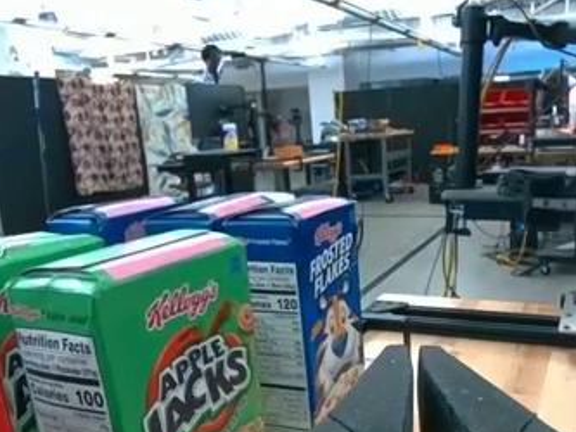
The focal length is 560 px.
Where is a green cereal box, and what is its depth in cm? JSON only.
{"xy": [134, 317], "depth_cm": 18.7}
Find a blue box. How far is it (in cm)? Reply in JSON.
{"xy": [109, 222], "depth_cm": 30.6}
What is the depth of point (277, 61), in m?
5.605
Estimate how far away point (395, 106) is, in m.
5.961
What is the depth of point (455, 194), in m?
1.274
